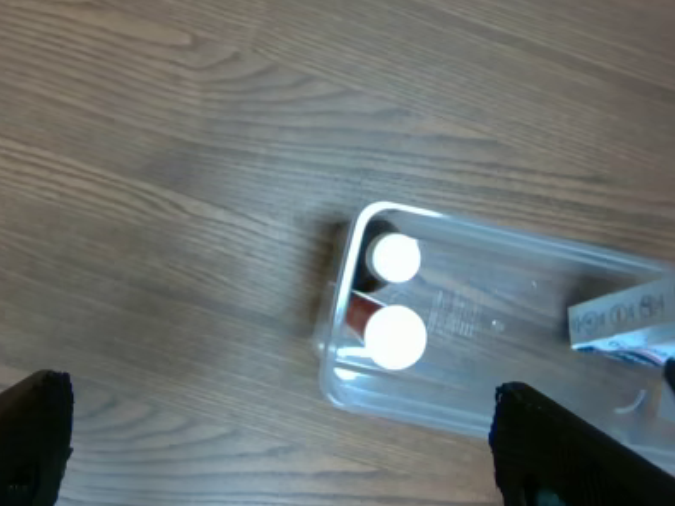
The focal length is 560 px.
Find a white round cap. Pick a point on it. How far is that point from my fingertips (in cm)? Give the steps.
Where the fingertips would meet: pixel (276, 403), depth: about 9.5 cm
White round cap: pixel (393, 335), depth: about 30.0 cm
Forward = object depth - fingertip depth = 30.0 - 9.5 = 20.5 cm
Right of the fingertips: about 6.1 cm
Down from the fingertips: about 3.6 cm
Distance = sqrt(forward^2 + right^2 + down^2) = sqrt(20.5^2 + 6.1^2 + 3.6^2) = 21.7 cm
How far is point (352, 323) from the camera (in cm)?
31.7
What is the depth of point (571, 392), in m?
0.46
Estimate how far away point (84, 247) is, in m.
0.42
